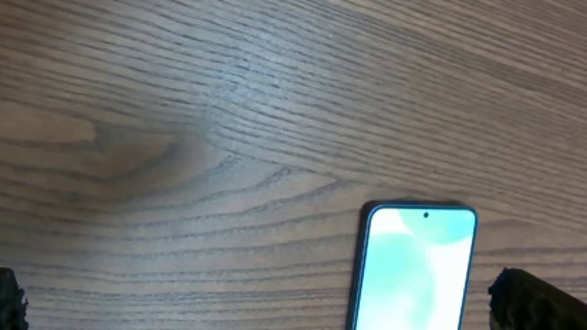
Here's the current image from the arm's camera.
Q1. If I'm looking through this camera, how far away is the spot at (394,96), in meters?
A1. Approximately 0.265 m

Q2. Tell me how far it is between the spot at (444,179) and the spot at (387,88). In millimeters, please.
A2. Approximately 69 mm

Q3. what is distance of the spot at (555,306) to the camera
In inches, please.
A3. Approximately 3.4 in

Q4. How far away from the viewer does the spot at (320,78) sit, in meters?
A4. Approximately 0.246 m

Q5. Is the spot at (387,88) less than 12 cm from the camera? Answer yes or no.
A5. No

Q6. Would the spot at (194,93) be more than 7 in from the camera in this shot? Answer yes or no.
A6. Yes

